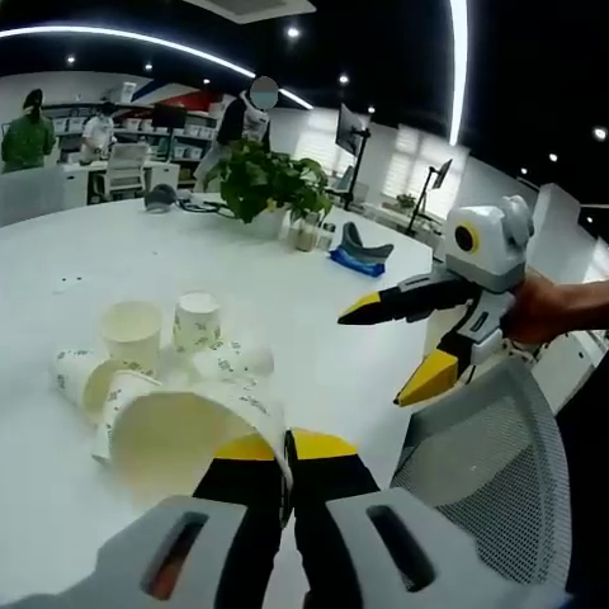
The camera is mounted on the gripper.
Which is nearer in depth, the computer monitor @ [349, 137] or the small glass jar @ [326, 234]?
The small glass jar
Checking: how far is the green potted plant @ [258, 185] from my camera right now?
71 centimeters
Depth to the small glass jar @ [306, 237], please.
83 centimeters
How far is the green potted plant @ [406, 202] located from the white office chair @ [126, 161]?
411 centimeters
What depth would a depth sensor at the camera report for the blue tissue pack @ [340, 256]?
81 centimeters
